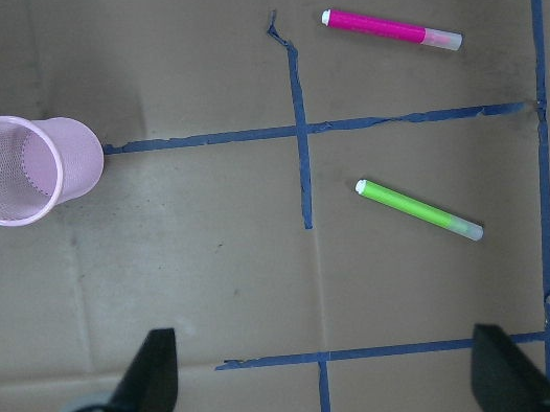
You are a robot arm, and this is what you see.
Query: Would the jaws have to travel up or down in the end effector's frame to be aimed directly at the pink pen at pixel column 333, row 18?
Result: up
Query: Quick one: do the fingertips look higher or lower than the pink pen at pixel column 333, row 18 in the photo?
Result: lower
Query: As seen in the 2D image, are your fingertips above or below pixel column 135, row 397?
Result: above
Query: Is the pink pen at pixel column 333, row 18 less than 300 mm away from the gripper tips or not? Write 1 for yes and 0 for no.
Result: 0
